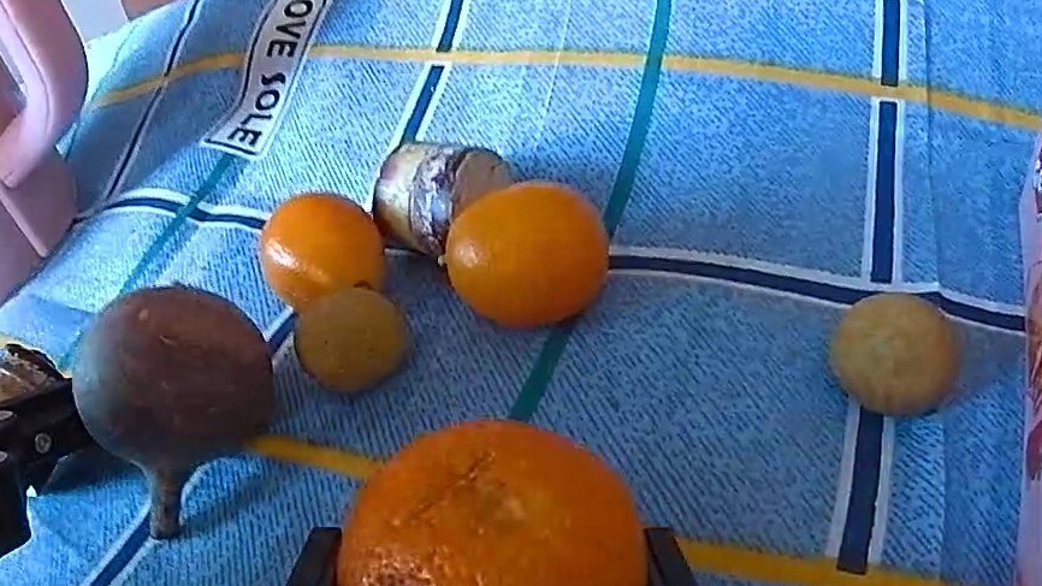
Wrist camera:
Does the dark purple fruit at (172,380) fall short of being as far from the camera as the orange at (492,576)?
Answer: No
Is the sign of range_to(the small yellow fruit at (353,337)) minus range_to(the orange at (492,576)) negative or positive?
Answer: Positive
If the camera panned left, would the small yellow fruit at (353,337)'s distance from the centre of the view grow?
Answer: No
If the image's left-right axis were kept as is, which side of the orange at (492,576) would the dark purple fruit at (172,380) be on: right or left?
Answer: Left
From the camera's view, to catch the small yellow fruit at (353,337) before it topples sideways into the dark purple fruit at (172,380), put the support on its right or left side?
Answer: Left
